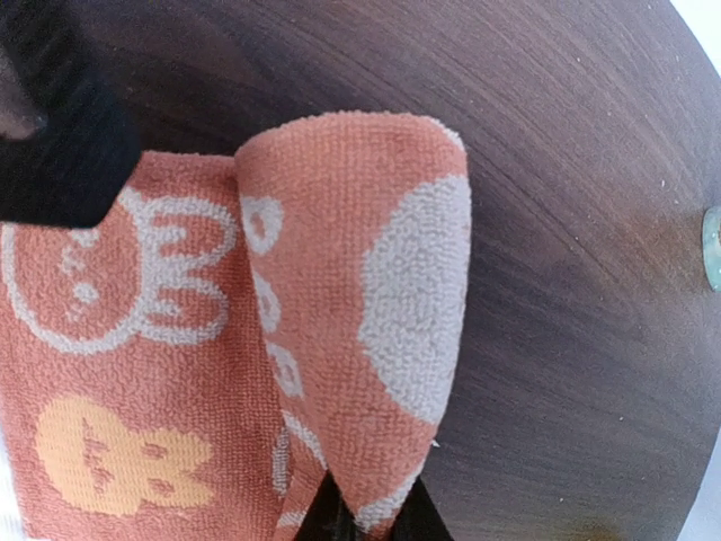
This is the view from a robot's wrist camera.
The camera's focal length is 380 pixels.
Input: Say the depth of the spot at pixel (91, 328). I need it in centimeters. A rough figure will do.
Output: 8 centimeters
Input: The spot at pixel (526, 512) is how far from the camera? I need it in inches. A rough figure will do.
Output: 6 inches
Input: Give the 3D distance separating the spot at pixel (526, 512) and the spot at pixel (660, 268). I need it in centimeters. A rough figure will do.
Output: 17 centimeters
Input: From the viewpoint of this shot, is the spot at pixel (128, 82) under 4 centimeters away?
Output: no
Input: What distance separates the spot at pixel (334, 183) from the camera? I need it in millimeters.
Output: 75 millimeters
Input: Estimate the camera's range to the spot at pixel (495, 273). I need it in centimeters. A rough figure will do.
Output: 15 centimeters
